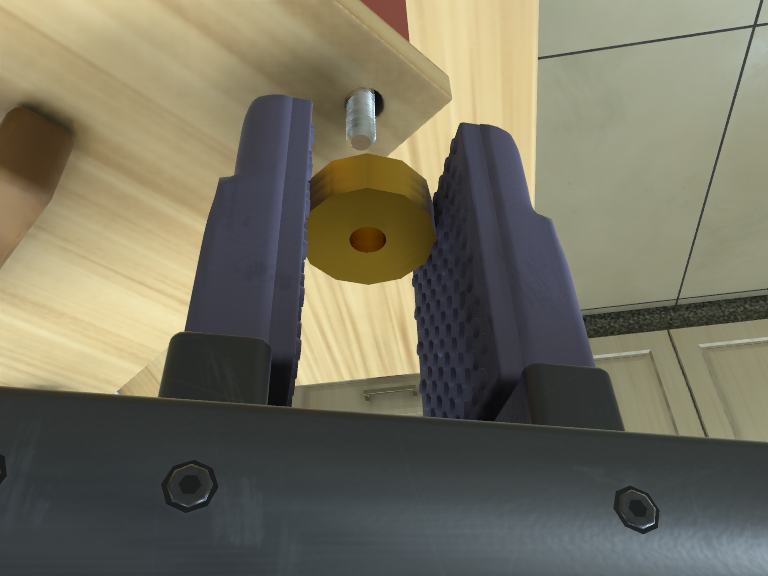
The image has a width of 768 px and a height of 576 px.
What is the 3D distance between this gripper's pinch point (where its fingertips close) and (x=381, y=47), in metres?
0.03

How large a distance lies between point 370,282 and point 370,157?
2.6 centimetres

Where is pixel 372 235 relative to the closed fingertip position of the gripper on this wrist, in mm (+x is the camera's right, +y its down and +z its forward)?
(1, 8, -1)

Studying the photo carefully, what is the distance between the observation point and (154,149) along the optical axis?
154 millimetres

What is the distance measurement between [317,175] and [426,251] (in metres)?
0.02

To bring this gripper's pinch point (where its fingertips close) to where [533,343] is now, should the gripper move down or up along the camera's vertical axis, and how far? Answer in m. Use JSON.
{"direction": "down", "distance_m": 0.025}

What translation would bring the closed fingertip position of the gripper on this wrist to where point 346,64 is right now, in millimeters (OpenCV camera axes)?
(-5, -27, 9)

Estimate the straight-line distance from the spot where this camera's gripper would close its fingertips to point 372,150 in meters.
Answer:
0.03

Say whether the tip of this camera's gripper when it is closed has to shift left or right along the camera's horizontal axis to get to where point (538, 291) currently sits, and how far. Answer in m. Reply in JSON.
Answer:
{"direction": "right", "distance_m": 0.024}

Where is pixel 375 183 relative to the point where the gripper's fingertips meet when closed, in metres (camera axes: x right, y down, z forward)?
(0.001, 0.001, -0.014)

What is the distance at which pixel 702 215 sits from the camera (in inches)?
64.78

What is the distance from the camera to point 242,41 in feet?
0.44

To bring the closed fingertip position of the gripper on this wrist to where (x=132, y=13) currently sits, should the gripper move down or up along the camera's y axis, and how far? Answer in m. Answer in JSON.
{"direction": "up", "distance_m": 0.034}

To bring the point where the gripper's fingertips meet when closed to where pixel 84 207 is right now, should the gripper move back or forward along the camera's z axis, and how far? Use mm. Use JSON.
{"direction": "forward", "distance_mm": 37}

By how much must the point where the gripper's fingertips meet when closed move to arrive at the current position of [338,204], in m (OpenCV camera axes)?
(-0.005, 0.004, -0.013)

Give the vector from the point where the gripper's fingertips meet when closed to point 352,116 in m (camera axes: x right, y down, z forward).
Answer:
(-0.004, -0.017, 0.011)

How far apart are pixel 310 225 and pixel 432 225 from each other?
0.071 ft

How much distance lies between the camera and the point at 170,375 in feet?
0.24

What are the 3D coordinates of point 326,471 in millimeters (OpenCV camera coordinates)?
(-5, 17, 64)

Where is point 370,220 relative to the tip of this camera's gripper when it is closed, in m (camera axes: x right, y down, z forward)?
(0.001, 0.007, -0.010)
